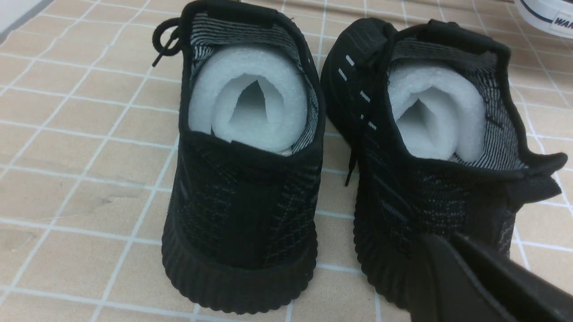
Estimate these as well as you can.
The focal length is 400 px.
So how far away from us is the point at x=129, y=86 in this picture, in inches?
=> 13.4 in
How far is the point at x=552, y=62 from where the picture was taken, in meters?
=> 0.438 m
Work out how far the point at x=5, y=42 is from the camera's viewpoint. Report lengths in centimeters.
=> 36.6 cm
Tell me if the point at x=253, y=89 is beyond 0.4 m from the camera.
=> no
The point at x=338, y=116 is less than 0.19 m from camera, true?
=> no
